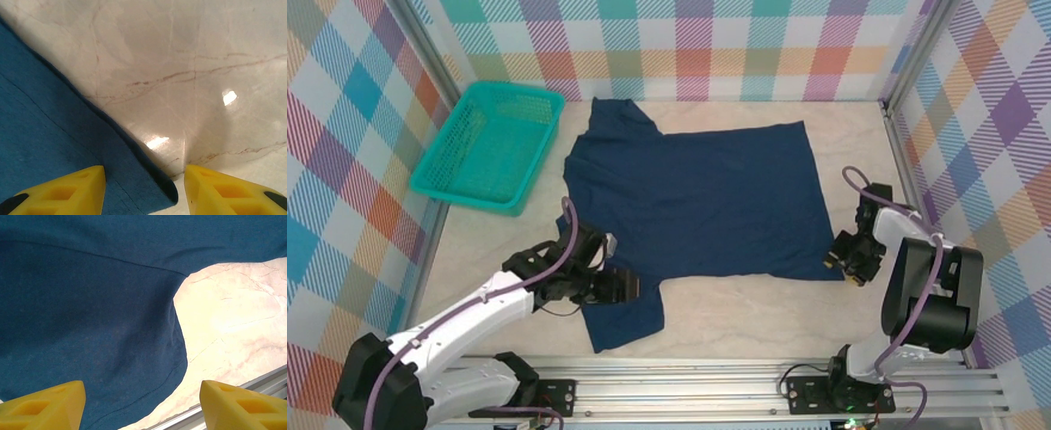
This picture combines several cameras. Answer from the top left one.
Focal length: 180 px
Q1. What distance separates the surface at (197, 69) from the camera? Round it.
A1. It's about 7 centimetres away.

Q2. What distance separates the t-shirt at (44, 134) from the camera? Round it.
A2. It's about 9 centimetres away.

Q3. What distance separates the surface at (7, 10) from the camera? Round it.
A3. It's about 7 centimetres away.

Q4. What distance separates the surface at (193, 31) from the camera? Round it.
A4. It's about 7 centimetres away.

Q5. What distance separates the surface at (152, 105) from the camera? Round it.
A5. It's about 8 centimetres away.

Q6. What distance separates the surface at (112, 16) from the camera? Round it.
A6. It's about 7 centimetres away.

